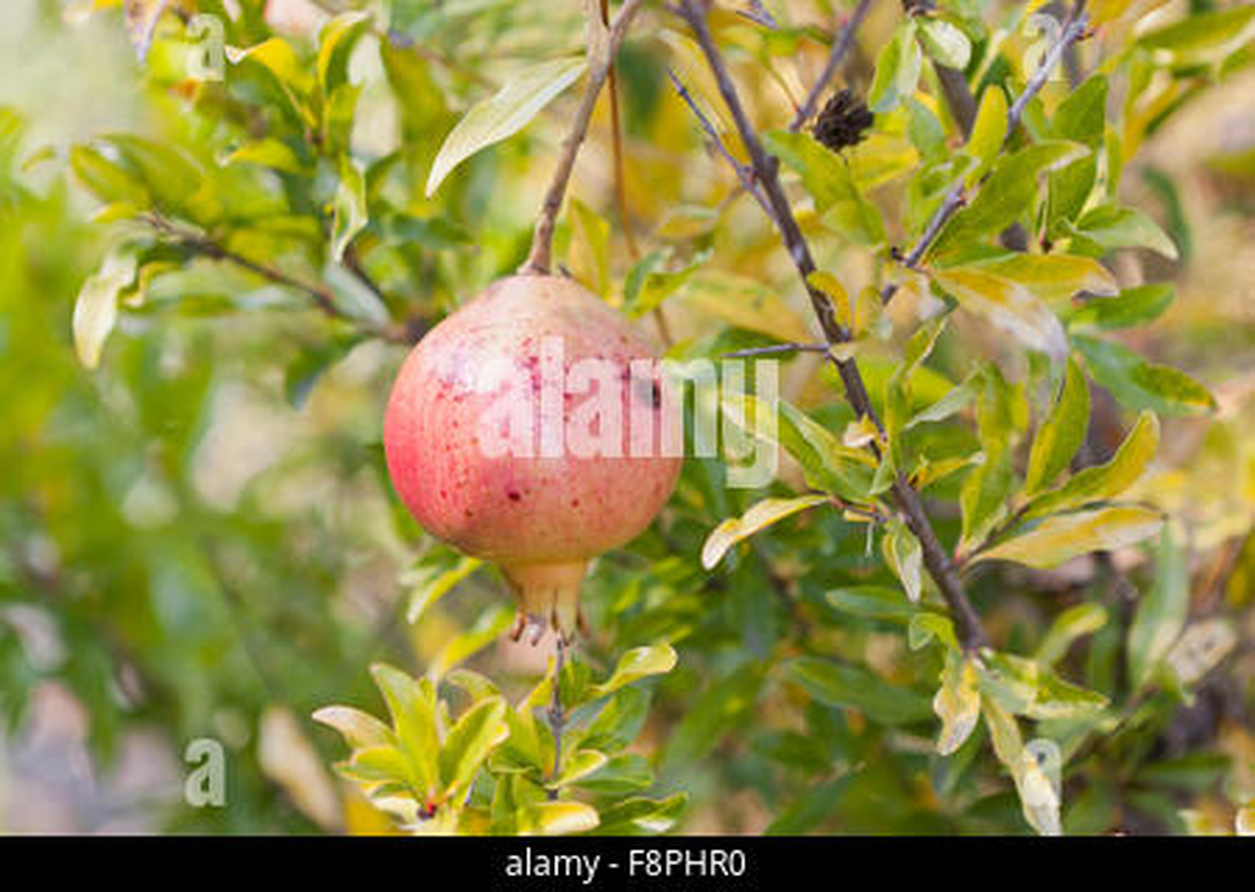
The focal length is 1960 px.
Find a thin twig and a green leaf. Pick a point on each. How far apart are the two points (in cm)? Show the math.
Thin twig: pixel (269, 274), depth ≈ 61.3 cm
Green leaf: pixel (994, 461), depth ≈ 52.6 cm
Difference across the image ≈ 21.9 cm
Depth difference = 61.3 - 52.6 = 8.7 cm
Total distance = √(difference across the image² + depth difference²) = √(21.9² + 8.7²) = 23.6 cm
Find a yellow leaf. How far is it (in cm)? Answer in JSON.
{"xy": [1077, 536], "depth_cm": 52.4}
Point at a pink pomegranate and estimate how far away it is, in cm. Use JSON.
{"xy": [531, 439], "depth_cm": 47.1}
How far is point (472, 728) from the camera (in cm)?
48.8
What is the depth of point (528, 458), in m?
0.471
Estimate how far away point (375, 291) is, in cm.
61.5
